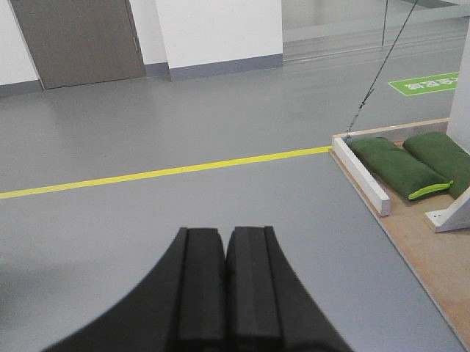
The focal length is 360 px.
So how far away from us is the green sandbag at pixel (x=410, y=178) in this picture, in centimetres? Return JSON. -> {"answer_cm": 139.6}
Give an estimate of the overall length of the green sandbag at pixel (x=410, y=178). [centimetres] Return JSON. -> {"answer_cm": 41.9}
